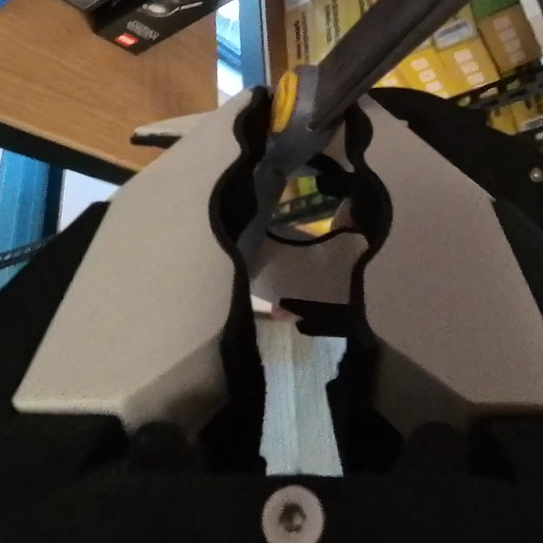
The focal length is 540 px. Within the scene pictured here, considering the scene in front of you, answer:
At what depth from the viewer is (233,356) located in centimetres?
7.7

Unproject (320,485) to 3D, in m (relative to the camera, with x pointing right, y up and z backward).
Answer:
(0.005, -0.019, -0.059)

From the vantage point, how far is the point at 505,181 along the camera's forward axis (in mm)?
195

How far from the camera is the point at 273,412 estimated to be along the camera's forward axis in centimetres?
190.1

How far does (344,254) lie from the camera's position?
19.1cm

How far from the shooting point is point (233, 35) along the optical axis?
1532mm

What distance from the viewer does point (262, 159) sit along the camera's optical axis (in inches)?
5.22

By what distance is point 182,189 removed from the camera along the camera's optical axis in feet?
0.323

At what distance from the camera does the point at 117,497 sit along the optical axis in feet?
0.196

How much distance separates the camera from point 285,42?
3.266ft
